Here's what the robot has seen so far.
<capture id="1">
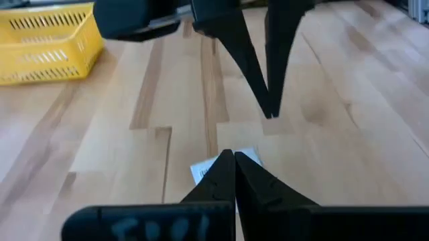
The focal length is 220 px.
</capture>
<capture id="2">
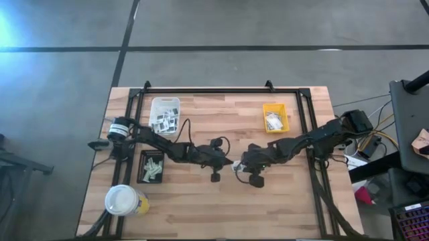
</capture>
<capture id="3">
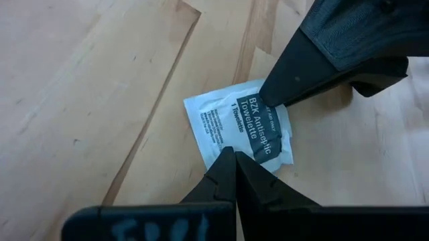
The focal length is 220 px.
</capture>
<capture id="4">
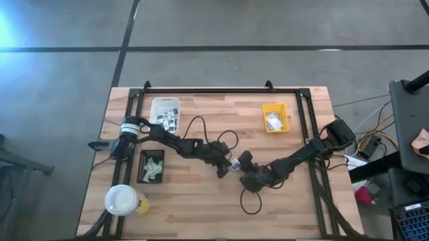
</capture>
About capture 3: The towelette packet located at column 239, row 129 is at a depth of 0.10 meters.
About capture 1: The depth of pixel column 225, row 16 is 0.12 meters.
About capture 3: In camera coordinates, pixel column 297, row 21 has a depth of 0.15 meters.
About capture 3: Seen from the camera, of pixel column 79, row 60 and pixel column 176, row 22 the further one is pixel column 176, row 22.
